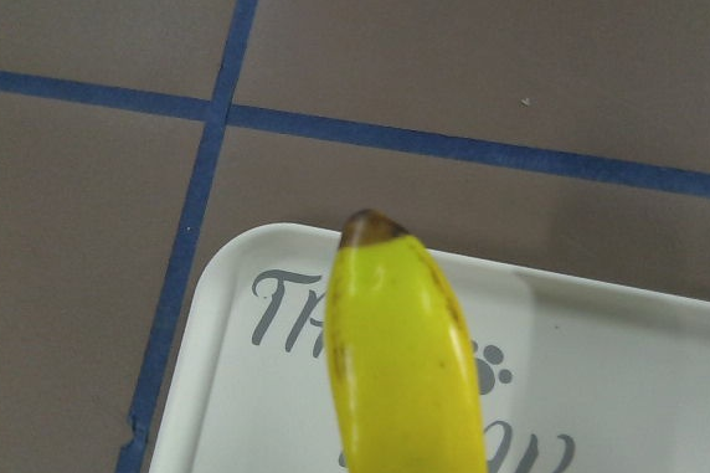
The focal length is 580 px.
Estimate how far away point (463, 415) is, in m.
0.14
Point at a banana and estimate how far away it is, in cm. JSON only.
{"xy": [402, 374], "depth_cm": 13.7}
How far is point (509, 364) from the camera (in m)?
0.21
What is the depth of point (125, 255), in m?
0.24
